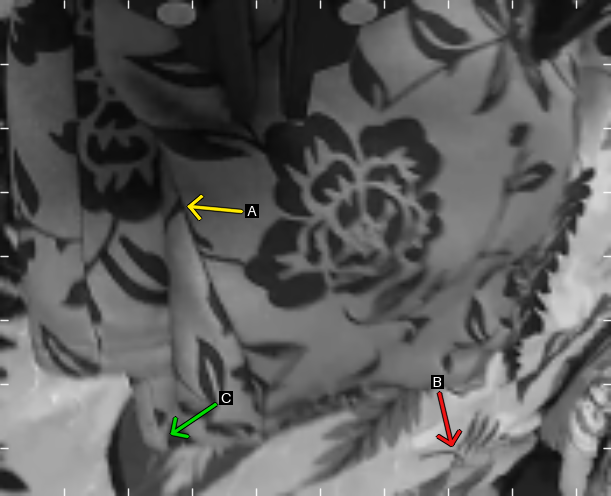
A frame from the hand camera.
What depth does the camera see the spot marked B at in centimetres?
42.0

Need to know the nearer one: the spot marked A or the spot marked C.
spot marked A

